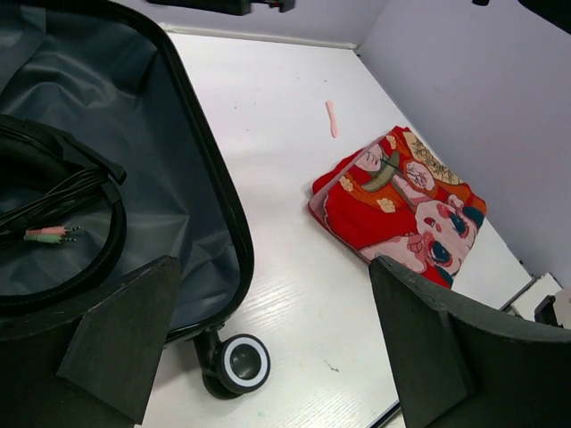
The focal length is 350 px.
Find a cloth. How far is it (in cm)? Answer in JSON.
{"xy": [397, 209], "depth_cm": 59.6}
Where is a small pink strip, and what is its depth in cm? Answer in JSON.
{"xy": [332, 118], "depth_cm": 70.7}
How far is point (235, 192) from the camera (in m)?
0.346
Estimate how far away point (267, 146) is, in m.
0.578
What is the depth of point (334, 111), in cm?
72.3
